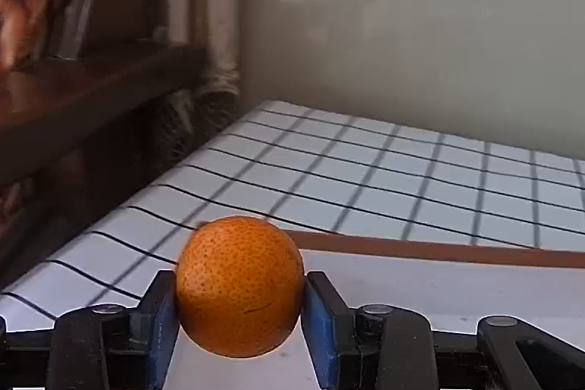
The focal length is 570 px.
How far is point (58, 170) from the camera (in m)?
0.515
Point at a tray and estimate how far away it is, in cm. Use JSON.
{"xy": [532, 292], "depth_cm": 27.9}
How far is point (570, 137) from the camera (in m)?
0.540
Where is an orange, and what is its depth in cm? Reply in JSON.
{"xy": [242, 286], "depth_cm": 13.4}
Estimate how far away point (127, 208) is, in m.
0.410
